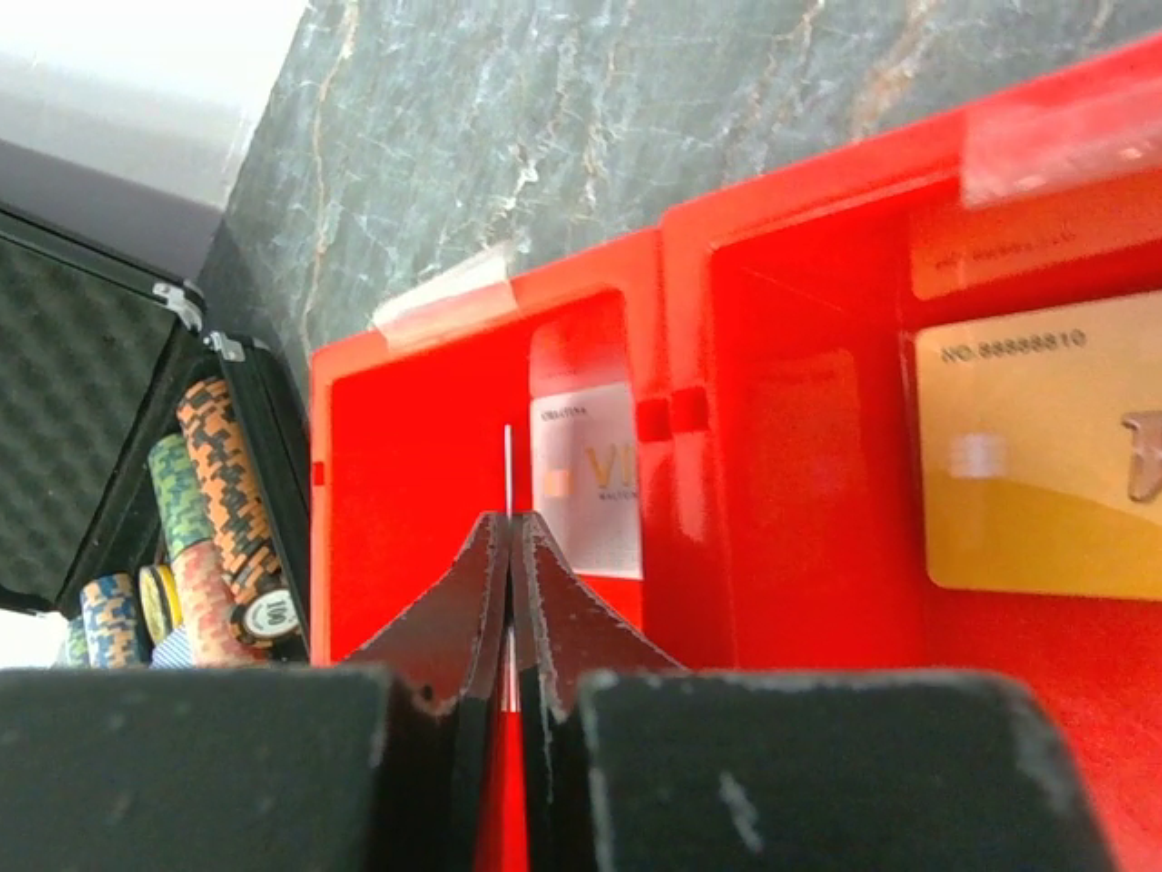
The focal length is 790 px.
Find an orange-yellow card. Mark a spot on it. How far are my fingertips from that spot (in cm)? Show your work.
Where the fingertips would meet: pixel (512, 529), depth: about 14.9 cm
Orange-yellow card: pixel (1115, 464), depth: about 14.0 cm
Forward = object depth - fingertip depth = 14.0 - 14.9 = -0.9 cm
Right of the fingertips: about 10.9 cm
Down from the fingertips: about -1.3 cm
Distance = sqrt(forward^2 + right^2 + down^2) = sqrt((-0.9)^2 + 10.9^2 + (-1.3)^2) = 11.0 cm
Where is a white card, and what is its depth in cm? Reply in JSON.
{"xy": [592, 476], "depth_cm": 23.3}
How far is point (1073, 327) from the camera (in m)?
0.146
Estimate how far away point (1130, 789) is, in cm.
14.0
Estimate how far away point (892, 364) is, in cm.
17.0
